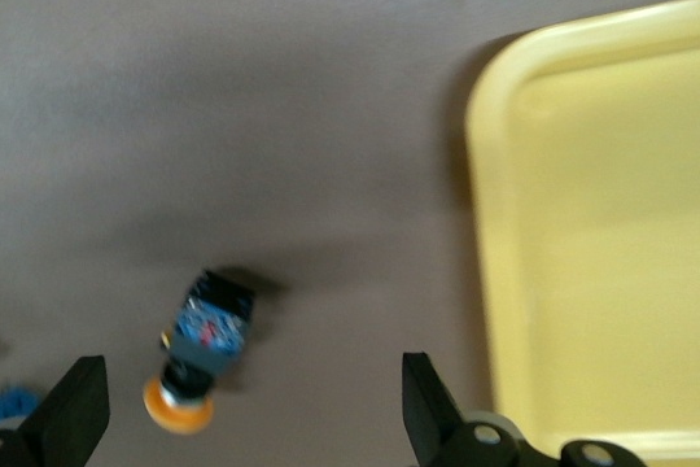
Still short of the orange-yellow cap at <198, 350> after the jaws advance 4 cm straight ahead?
yes

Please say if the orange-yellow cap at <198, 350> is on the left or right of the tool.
left

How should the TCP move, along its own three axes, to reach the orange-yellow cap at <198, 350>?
3.5 cm to the left, then 3.9 cm down, then 9.2 cm forward

